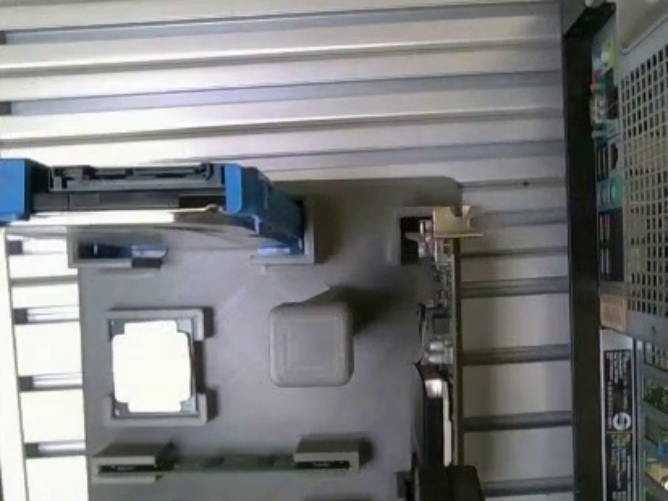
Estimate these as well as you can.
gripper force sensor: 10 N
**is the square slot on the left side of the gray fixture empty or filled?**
it's filled, with a square chip-like part sitting in it.

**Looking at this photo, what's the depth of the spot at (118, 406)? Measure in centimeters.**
About 36.3 cm

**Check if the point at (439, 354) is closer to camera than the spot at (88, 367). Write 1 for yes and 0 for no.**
1

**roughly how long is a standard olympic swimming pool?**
it's 50 meters long.

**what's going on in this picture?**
a gray fixture holding computer parts sits on a ridged metal surface, with more electronics hardware along the right edge.

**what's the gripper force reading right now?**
10 newtons

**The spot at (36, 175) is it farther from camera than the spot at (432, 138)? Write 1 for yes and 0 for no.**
0

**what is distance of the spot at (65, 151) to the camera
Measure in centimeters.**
About 38.9 cm

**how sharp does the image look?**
a bit soft and blurry

